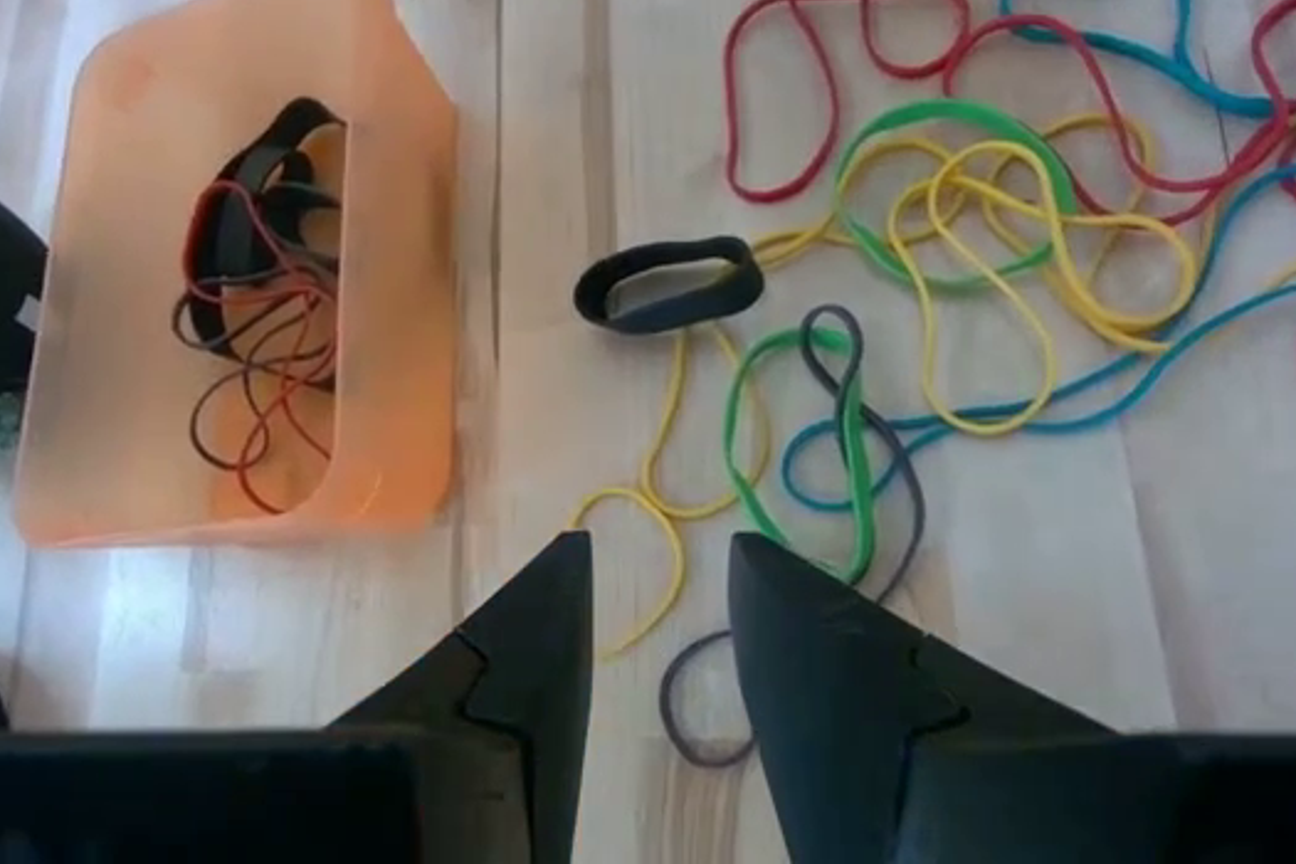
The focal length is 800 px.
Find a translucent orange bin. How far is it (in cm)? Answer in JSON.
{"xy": [191, 82], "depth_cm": 30.0}
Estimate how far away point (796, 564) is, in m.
0.094
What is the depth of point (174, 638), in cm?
29.7
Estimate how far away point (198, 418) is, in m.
0.301
